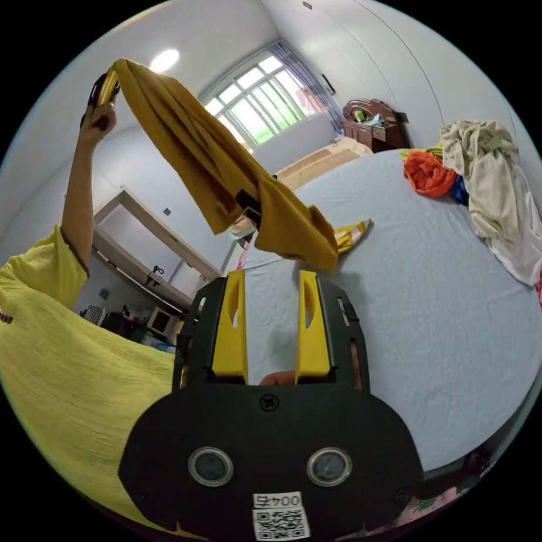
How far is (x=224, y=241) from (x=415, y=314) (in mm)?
3023

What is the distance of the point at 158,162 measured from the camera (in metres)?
2.018

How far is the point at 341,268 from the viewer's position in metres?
0.420

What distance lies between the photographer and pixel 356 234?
42.6cm

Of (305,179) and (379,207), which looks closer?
(379,207)

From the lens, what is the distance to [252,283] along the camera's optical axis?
61.6 centimetres

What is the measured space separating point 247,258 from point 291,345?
18.98 inches

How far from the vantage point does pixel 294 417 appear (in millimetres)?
38

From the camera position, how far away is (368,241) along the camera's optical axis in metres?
0.417

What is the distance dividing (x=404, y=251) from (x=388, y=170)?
504 mm

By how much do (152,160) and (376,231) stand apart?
10.556 feet

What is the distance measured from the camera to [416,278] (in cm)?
27.4

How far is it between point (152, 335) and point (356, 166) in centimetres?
207.6

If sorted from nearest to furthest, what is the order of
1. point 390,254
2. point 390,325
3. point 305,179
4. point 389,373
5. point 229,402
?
point 229,402 → point 389,373 → point 390,325 → point 390,254 → point 305,179

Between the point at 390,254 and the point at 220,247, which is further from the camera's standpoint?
the point at 220,247

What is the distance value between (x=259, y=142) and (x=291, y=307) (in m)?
3.919

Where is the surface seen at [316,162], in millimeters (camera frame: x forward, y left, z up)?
(2055, -657, 1600)

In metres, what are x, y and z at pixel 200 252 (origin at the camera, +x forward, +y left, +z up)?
(2.507, 1.145, 0.306)

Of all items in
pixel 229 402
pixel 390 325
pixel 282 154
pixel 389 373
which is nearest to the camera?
pixel 229 402

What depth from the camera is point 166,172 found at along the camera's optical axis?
2148 mm

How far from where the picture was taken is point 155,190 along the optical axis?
6.513ft

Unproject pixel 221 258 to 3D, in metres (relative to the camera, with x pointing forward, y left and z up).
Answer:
(2.825, 0.879, 0.218)

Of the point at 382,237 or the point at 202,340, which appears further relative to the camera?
the point at 382,237
